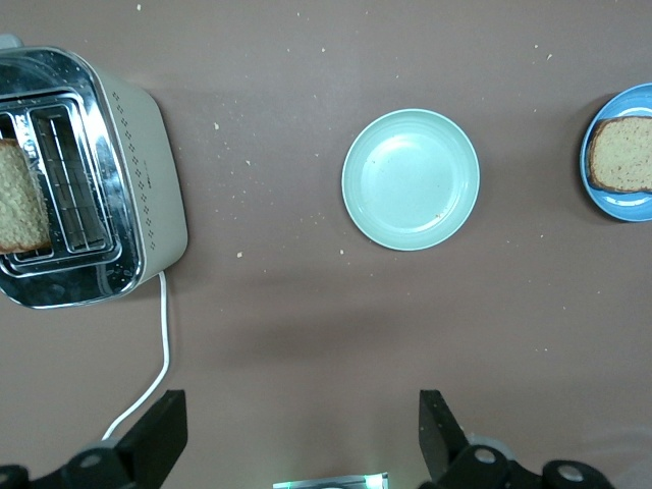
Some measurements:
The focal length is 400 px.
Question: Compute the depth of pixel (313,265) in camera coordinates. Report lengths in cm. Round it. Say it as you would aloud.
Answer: fifty-nine centimetres

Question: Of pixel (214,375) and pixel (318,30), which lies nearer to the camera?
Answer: pixel (318,30)

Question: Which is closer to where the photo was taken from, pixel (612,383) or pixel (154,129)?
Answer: pixel (154,129)

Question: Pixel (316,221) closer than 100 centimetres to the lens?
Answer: yep

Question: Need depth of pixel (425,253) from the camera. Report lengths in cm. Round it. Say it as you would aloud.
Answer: sixty centimetres

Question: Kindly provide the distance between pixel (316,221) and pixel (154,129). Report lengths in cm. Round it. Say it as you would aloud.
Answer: twenty-four centimetres

